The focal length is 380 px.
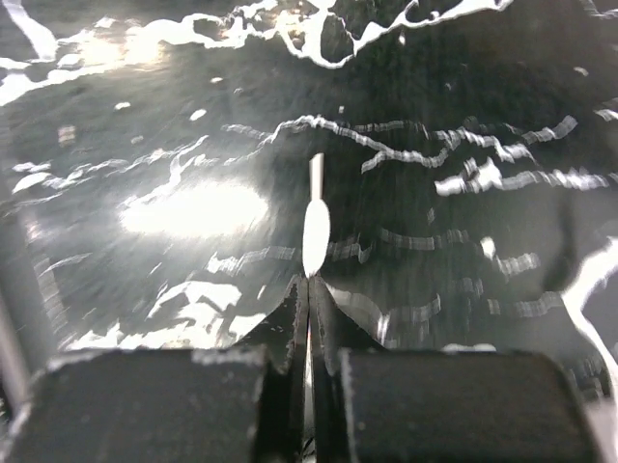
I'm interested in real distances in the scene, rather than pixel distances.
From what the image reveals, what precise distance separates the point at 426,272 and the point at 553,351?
0.246 ft

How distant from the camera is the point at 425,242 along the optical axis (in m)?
0.163

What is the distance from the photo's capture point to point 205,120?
15.0 cm

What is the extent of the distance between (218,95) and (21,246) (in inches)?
4.35

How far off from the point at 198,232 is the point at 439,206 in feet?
0.339

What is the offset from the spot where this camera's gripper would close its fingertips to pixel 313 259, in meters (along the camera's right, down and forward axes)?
(0.002, -0.009, 0.016)

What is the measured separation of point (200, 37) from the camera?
0.143 meters

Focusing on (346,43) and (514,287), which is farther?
(514,287)

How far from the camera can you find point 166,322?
173 mm

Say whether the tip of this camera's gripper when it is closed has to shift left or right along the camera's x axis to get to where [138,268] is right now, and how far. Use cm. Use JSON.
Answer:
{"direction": "left", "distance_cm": 7.5}

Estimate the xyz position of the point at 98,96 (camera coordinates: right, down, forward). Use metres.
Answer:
(-0.085, -0.055, 0.148)

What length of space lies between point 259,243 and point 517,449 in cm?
14.0

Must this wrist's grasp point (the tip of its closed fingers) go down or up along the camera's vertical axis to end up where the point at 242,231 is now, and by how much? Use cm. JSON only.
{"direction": "up", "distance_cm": 2.1}

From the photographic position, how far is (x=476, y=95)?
0.484ft

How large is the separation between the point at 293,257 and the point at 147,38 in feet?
0.339

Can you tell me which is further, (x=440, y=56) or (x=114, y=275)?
(x=114, y=275)

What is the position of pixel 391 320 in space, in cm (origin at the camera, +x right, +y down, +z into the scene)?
(3.6, 3.9, 17.2)

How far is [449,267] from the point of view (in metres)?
0.166

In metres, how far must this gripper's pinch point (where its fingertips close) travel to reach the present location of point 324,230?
0.026

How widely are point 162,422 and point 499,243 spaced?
16.3cm

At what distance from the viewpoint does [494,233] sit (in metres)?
0.162

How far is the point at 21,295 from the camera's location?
6.76 inches

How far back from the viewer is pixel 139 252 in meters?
0.165

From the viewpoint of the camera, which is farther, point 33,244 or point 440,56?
point 33,244

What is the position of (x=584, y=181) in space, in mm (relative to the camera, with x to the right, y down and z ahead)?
(113, -22, 156)
